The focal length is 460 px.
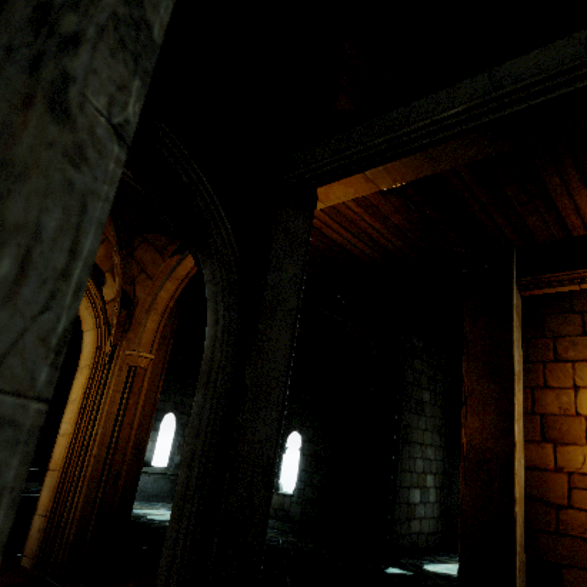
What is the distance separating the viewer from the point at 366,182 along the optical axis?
4897 mm

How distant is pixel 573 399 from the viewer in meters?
5.75

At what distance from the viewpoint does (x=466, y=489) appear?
593cm

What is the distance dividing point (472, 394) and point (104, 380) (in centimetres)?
525

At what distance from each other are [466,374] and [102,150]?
6.87m

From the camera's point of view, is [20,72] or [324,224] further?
[324,224]

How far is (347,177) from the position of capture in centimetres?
488

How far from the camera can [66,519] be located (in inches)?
239

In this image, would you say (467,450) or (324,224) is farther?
(324,224)

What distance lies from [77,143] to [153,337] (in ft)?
23.3

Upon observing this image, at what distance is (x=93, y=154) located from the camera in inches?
15.9

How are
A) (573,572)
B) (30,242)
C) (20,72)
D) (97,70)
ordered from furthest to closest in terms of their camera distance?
(573,572)
(97,70)
(20,72)
(30,242)

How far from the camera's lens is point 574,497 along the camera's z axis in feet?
17.6

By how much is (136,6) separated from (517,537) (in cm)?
656

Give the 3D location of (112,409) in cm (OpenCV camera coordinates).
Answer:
(-254, 165, 656)

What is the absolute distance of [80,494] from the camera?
618 centimetres

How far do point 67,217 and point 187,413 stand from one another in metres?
16.0

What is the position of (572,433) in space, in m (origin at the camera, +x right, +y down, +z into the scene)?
(3.59, 1.81, 5.63)

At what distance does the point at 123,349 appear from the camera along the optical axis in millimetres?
6783

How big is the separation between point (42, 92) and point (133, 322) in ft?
22.7

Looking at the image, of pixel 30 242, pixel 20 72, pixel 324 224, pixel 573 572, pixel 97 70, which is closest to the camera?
pixel 30 242

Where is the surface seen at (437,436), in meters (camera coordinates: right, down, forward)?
(3.96, 3.92, 12.15)
